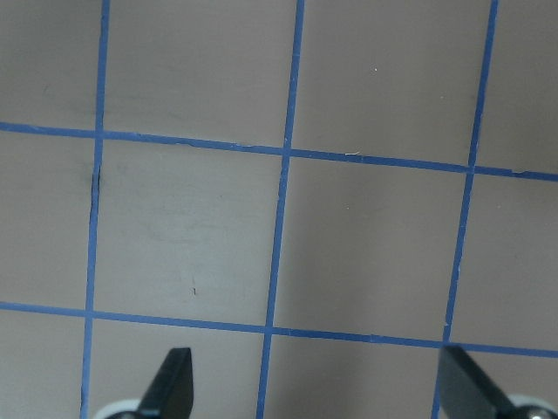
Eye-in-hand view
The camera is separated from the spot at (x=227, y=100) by 51.2 cm.
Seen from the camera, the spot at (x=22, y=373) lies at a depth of 54.6 cm.
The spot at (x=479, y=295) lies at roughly 54.0 cm from the camera.
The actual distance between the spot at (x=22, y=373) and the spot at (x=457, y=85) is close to 69.1 cm.
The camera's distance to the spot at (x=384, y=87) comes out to 51.2 cm.
